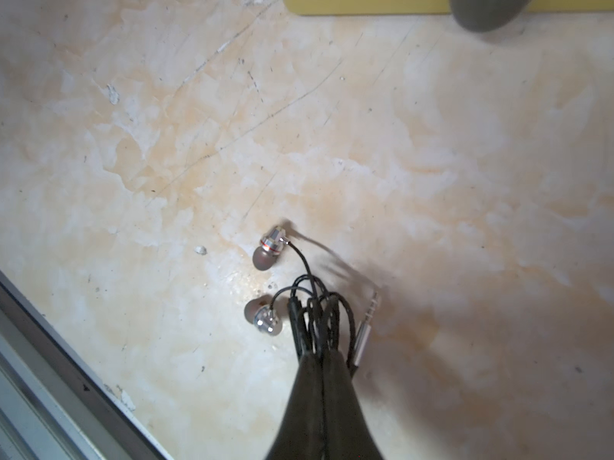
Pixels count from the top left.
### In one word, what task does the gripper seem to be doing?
grasping

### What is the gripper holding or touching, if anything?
a bundle of black cable

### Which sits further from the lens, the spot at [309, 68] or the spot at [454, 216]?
spot at [309, 68]

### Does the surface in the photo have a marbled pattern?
Yes, the surface has a marbled pattern.

